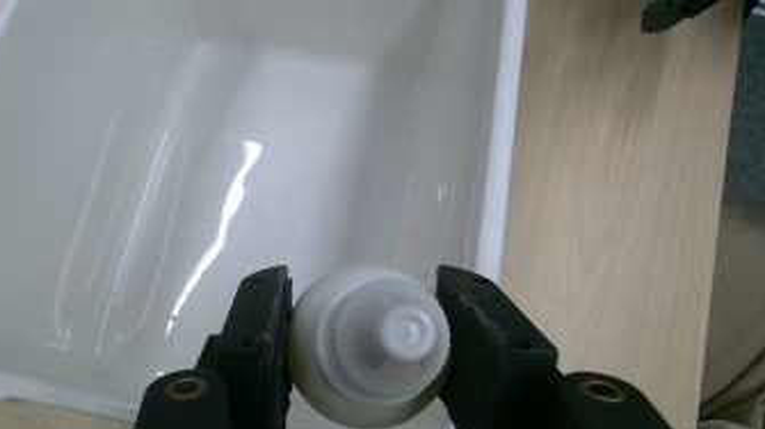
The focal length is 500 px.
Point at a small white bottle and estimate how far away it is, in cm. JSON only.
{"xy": [368, 357], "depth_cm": 8.1}
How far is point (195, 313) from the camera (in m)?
0.268
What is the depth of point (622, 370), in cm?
25.9
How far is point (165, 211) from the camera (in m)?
0.284
